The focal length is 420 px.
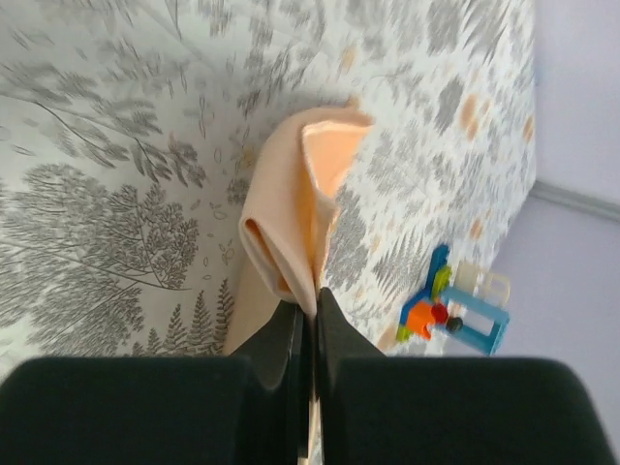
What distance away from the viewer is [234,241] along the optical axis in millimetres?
285

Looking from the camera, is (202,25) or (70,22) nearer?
(70,22)

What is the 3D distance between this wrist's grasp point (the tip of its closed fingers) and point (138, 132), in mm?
124

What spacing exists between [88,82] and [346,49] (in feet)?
0.589

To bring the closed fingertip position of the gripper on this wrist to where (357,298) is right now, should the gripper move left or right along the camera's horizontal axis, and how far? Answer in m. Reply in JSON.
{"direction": "right", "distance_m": 0.053}

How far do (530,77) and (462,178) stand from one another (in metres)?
0.217

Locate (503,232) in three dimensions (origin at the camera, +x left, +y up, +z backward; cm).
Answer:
(-40.9, 0.1, -87.1)

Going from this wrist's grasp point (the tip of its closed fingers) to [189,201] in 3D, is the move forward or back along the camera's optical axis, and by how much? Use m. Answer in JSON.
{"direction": "forward", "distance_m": 0.095}

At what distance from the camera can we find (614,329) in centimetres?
80.7

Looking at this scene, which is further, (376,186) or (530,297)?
(530,297)

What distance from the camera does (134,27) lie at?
18.7 centimetres

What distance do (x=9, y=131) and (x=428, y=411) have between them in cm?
19.5

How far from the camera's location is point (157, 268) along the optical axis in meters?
0.244

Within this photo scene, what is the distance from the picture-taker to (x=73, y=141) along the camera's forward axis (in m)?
0.186

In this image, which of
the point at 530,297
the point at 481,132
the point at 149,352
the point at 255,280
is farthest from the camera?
the point at 530,297

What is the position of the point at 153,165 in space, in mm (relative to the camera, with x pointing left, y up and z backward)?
(82, 35, -219)

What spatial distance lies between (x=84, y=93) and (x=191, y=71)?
0.054 meters

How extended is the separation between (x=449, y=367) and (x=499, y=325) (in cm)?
59.9

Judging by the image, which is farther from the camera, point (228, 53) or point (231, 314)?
point (231, 314)

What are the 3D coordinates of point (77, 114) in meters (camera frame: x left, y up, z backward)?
(0.101, 0.051, -0.183)

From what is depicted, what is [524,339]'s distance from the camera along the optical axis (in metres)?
0.875

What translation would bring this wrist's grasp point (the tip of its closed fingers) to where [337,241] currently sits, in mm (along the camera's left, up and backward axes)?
(-25, 12, -236)

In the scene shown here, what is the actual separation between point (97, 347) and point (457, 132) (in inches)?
17.26

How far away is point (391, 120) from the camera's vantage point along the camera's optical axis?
14.78 inches

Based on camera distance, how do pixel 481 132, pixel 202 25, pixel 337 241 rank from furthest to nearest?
1. pixel 481 132
2. pixel 337 241
3. pixel 202 25

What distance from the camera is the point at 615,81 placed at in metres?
0.575

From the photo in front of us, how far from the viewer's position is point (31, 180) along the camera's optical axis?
17.9 centimetres
